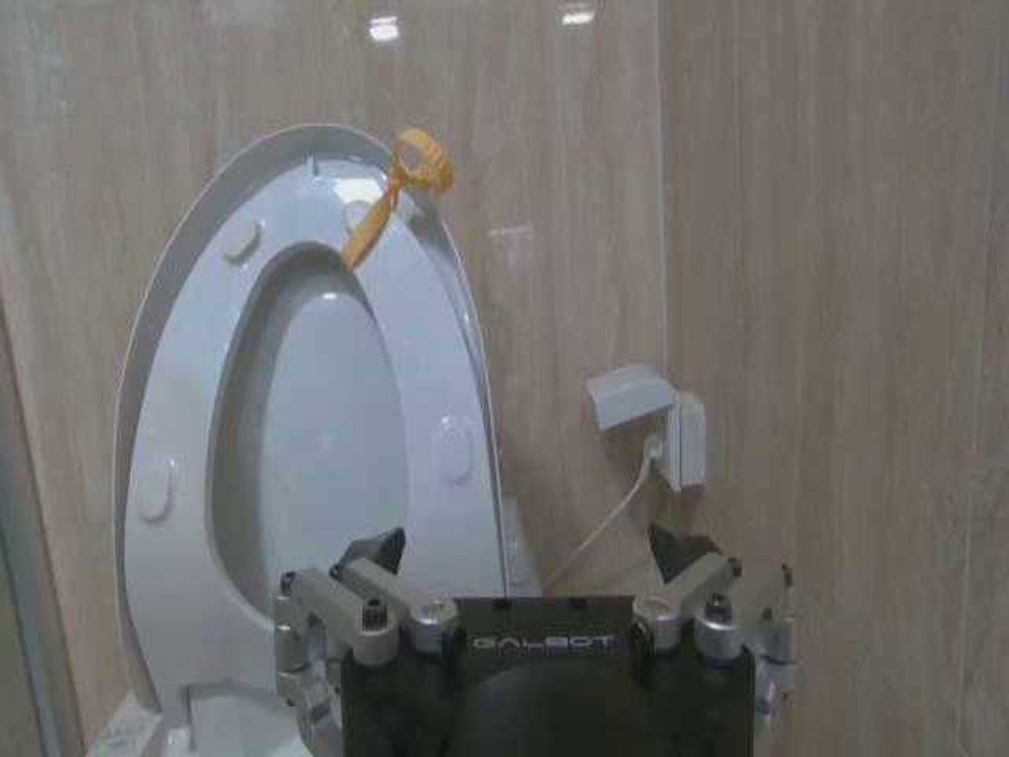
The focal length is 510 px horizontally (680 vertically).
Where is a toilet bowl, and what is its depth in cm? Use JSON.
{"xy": [303, 413], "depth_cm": 55.9}
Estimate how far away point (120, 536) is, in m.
0.52
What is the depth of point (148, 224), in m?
0.78
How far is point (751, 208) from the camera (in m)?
0.54
